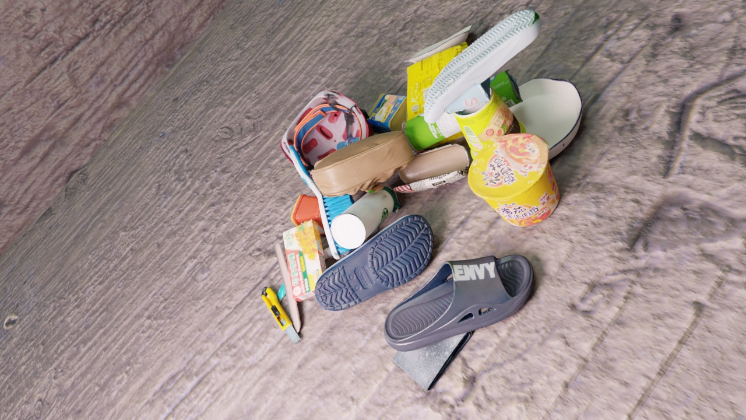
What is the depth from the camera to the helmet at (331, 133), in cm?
126.8
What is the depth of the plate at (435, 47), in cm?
130.3
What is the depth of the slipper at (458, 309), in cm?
85.9
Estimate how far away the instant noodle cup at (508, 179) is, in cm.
91.2
